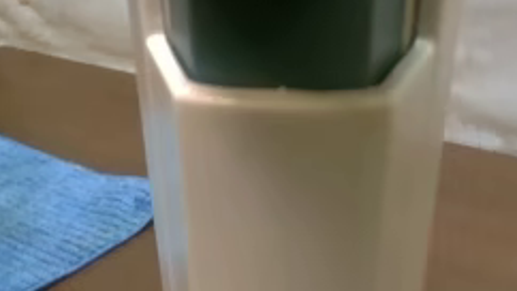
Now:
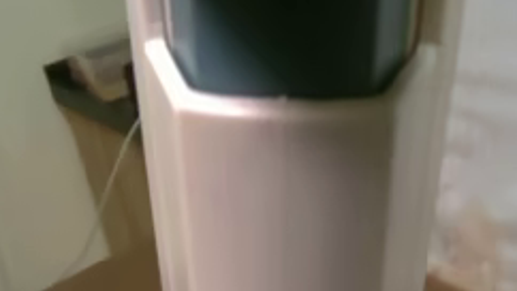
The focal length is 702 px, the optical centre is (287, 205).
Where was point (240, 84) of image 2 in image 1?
moved
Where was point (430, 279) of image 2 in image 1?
hidden
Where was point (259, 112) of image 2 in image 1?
moved
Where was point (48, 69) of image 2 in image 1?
out of view
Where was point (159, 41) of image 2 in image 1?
on the gripper
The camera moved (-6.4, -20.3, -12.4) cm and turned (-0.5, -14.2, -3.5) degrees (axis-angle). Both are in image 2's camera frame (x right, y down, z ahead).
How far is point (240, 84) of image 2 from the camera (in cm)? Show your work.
Same point in image 1: it moved, so can't triangulate
Estimated depth ≈ 5.1 cm
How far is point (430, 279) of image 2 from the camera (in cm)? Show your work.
Same point in image 1: hidden, so can't triangulate
Estimated depth ≈ 81.6 cm
